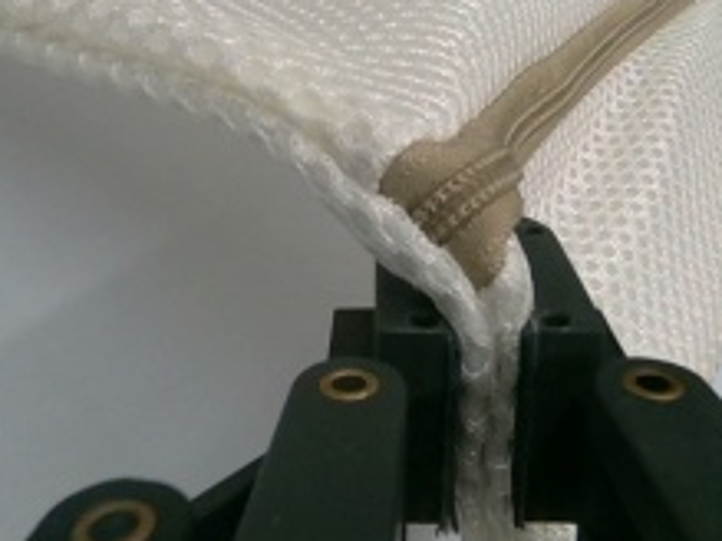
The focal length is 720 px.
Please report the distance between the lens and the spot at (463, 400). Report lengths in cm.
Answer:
8.2 cm.
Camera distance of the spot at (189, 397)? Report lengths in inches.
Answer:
4.8 in.
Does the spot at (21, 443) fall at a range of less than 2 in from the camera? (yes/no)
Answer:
No.
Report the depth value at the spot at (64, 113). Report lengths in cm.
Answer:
13.5 cm.
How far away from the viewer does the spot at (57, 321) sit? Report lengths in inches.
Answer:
4.7 in.
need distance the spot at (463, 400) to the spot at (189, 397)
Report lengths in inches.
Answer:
2.2 in.
